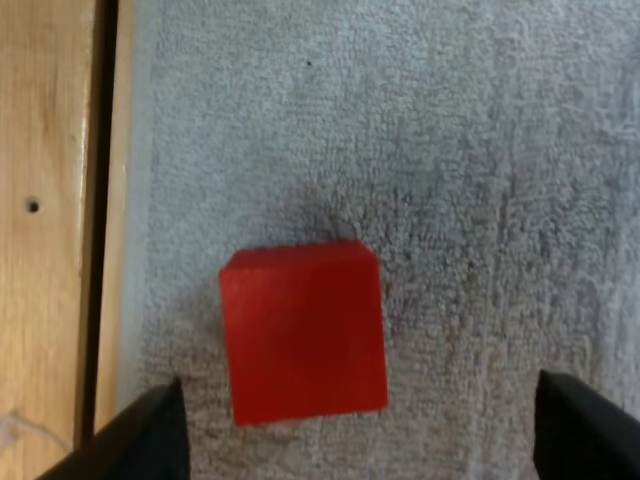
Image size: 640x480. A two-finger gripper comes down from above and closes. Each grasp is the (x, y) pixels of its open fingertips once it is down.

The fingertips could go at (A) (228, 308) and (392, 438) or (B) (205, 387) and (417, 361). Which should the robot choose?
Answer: B

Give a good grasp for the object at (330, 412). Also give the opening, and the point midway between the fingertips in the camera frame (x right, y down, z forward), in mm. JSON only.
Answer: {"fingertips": [[198, 324], [409, 306]], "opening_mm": 62, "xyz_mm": [-7, 19, 179]}

